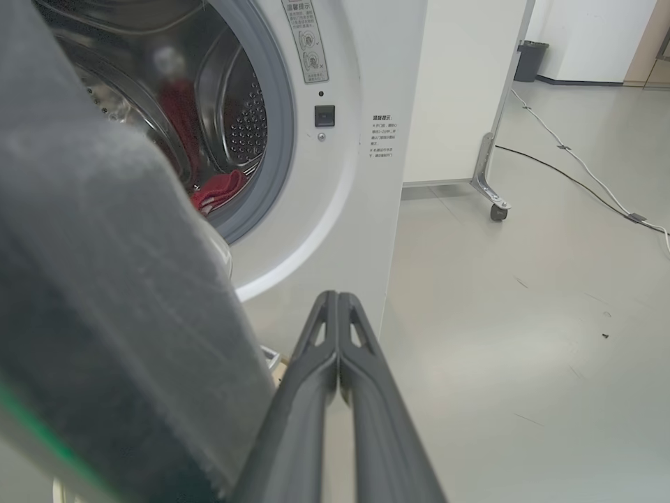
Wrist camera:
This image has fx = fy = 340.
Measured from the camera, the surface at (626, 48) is 98.2 in away.
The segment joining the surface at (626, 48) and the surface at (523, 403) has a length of 128.4 in.
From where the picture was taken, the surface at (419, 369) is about 25.4 in away.
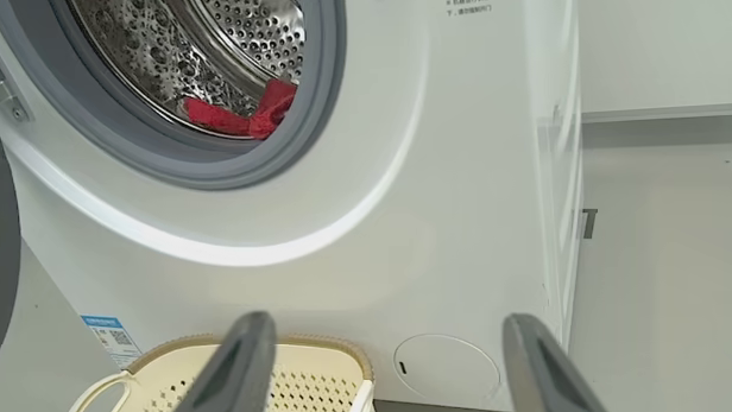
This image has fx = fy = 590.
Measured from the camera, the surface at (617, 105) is 37.4 in away.
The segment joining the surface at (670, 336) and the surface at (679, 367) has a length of 1.9 in.
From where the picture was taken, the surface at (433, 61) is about 15.5 in away.
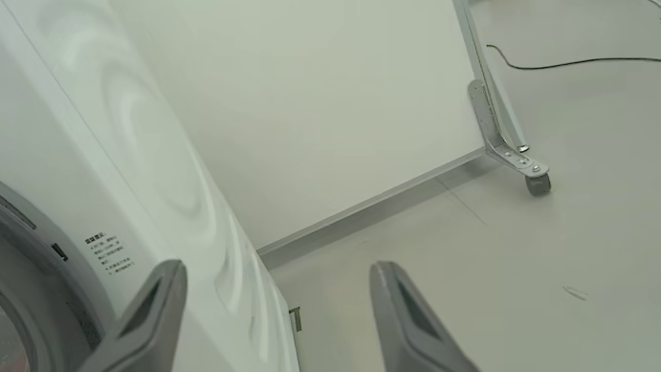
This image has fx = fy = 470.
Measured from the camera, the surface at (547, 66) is 60.7 in away.
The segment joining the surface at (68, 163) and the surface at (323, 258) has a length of 30.3 in.
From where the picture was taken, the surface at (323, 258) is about 43.0 in away.
